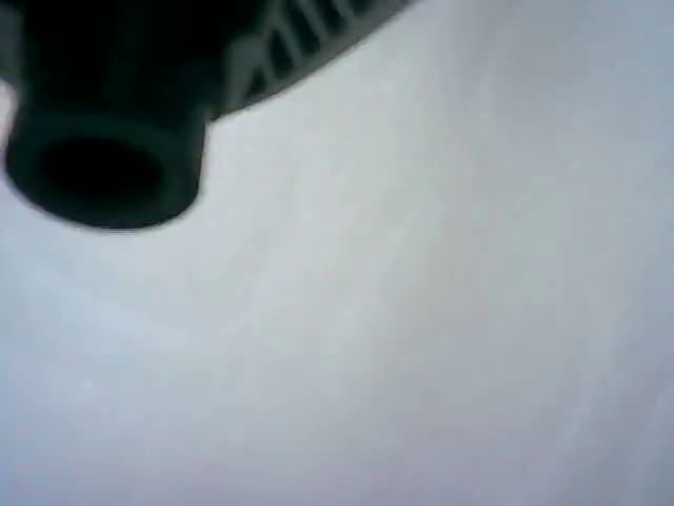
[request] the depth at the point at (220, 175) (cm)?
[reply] 22.2
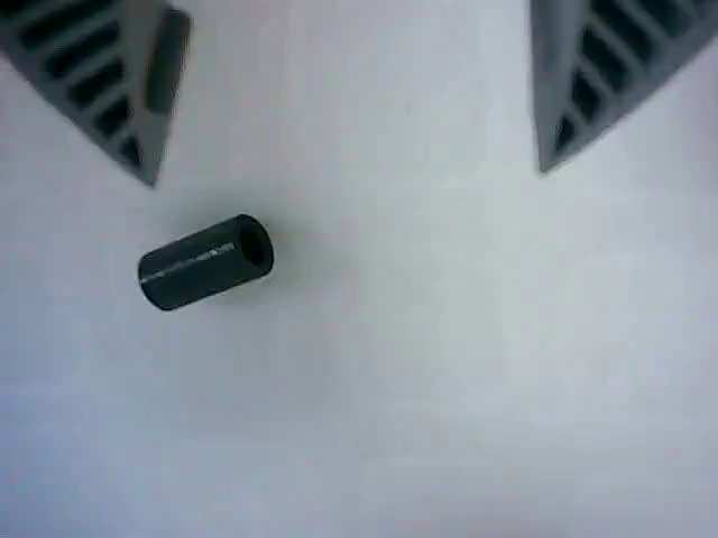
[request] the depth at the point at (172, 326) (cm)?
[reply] 25.0
